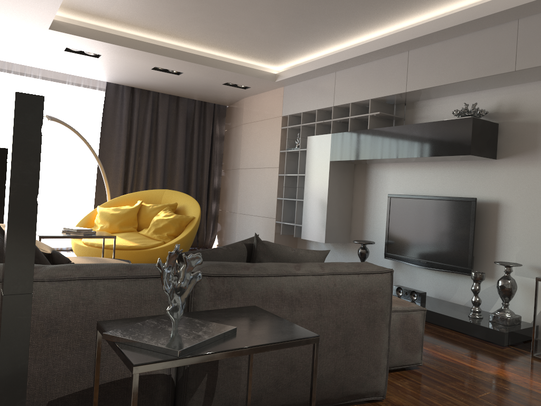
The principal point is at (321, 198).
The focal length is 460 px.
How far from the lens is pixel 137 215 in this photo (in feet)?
18.8

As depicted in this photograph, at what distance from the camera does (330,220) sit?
5466 millimetres

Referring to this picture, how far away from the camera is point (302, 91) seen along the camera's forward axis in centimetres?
596

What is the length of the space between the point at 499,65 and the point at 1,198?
13.8 feet

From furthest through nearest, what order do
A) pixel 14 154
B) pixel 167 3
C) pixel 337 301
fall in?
pixel 167 3 → pixel 337 301 → pixel 14 154

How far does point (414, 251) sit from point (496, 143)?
4.28 ft

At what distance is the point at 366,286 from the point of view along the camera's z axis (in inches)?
90.9

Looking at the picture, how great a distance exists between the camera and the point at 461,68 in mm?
4001

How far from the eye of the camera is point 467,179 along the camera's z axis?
14.3 feet

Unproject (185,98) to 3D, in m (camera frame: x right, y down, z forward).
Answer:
(-2.23, -1.64, 7.63)

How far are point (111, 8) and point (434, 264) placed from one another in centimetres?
391

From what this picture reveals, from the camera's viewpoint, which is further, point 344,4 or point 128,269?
point 344,4

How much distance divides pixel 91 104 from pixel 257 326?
6631 mm

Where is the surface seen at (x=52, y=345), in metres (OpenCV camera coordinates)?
(-0.97, 0.53, 1.67)

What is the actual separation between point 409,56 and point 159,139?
4.49m

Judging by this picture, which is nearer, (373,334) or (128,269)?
(128,269)

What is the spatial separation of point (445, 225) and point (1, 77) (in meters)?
6.14

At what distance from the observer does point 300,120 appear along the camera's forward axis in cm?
631

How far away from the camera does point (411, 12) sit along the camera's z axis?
13.4 ft

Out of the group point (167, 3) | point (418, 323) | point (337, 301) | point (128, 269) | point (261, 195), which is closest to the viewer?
point (128, 269)

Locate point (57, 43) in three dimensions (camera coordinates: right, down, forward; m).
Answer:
(-2.84, -1.67, 5.00)

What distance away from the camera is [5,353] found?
1330mm

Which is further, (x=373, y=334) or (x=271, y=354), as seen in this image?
(x=373, y=334)
